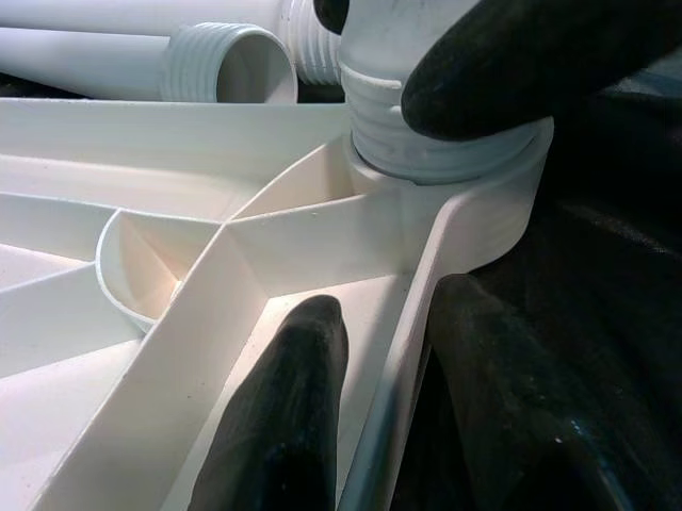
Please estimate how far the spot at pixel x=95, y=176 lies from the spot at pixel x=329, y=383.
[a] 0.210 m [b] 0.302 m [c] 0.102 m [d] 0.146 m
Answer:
a
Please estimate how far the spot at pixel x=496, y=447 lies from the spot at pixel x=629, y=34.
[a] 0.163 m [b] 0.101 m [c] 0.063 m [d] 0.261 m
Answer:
c
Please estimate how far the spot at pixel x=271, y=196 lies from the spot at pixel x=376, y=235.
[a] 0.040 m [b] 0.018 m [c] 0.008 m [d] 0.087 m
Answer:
a
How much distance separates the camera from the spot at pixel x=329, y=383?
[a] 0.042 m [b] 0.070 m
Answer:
b
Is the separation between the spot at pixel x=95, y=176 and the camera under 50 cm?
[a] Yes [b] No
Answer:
a
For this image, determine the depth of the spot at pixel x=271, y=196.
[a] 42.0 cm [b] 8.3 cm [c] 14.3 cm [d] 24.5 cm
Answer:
c
